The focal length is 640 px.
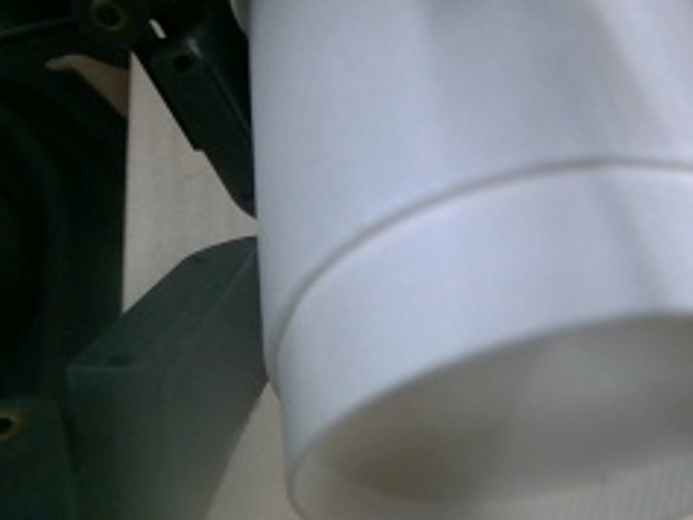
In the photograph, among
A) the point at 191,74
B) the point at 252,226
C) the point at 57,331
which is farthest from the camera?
the point at 57,331

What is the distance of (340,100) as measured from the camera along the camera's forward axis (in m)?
0.07

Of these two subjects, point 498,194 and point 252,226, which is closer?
point 498,194

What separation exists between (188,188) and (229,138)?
7.9cm

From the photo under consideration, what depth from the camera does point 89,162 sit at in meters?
0.25

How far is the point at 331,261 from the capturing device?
6.1 cm

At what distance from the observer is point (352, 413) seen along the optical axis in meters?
0.06

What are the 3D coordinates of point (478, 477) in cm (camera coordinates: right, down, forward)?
(1.7, 2.8, 8.1)

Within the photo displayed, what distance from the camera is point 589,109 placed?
58 mm

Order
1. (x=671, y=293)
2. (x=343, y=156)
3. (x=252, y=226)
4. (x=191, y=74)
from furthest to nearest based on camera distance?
(x=252, y=226) → (x=191, y=74) → (x=343, y=156) → (x=671, y=293)

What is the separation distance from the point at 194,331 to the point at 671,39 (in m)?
0.06

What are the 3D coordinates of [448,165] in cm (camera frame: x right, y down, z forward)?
(1.0, -0.9, 5.7)

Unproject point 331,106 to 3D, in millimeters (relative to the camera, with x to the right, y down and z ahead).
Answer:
(-1, -17, 69)

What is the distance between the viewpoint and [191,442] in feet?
0.23

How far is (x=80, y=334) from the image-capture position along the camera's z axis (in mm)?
224

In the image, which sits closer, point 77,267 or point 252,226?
point 252,226

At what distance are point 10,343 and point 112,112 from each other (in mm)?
104

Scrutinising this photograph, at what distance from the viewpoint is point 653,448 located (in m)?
0.08

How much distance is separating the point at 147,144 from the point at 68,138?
0.275ft

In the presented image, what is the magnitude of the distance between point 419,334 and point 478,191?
0.01 m

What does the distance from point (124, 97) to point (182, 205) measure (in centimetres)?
12.0

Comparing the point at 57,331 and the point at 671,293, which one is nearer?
the point at 671,293

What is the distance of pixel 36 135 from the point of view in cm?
24.8
